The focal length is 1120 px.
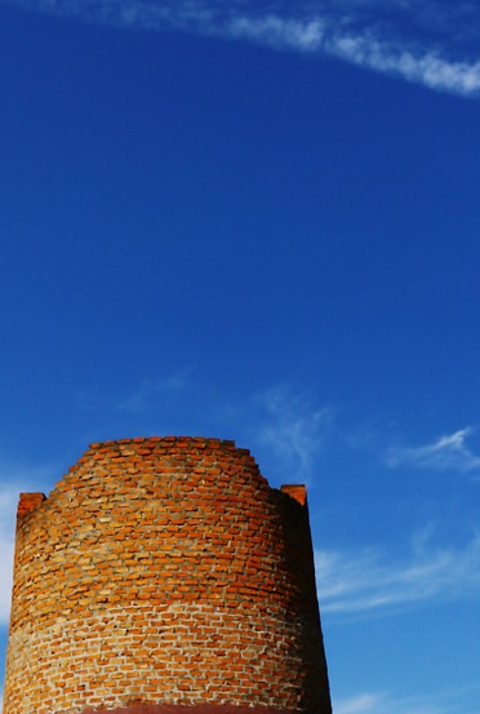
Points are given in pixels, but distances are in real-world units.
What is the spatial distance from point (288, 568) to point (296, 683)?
1341mm

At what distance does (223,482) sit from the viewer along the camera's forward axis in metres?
13.1

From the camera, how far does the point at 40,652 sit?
1258 centimetres

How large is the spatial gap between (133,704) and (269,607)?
1.92m

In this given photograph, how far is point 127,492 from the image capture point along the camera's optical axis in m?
12.9

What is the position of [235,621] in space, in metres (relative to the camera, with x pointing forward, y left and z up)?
(12.32, 0.06, -2.97)

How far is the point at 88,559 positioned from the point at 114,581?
1.52 feet

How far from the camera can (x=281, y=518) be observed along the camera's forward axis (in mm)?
13442

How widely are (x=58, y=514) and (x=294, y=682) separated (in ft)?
11.0

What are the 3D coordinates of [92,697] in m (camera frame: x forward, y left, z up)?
(11.91, 1.60, -3.72)

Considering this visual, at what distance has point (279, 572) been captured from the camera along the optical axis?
1303cm

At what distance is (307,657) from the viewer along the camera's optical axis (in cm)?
1284

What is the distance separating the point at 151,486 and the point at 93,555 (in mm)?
1035

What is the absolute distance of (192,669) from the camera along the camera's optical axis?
11.9m

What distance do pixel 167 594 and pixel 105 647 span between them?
2.90 ft

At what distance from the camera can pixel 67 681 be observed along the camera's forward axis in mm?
12165

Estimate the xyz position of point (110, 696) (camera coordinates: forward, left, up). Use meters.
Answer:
(11.84, 1.39, -3.67)

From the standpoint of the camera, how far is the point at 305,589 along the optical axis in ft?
43.8
